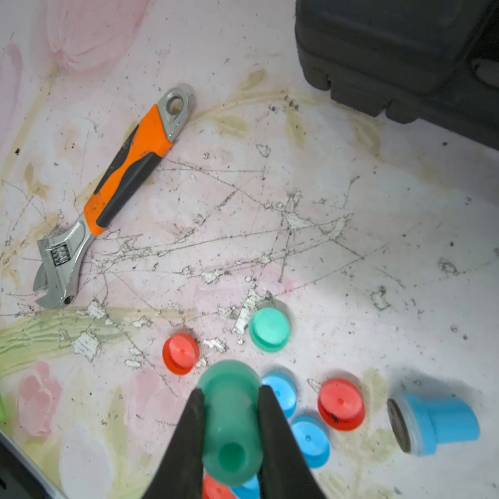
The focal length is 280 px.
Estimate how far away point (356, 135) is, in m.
0.167
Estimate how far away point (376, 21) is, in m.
0.107
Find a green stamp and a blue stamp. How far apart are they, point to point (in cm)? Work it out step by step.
Green stamp: pixel (229, 414), depth ≈ 7.8 cm
Blue stamp: pixel (436, 426), depth ≈ 13.8 cm
Gap across the image ≈ 11.0 cm
Depth gap = 13.8 - 7.8 = 6.0 cm
Total distance = √(gap across the image² + depth gap²) = √(11.0² + 6.0²) = 12.5 cm
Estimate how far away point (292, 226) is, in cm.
18.0
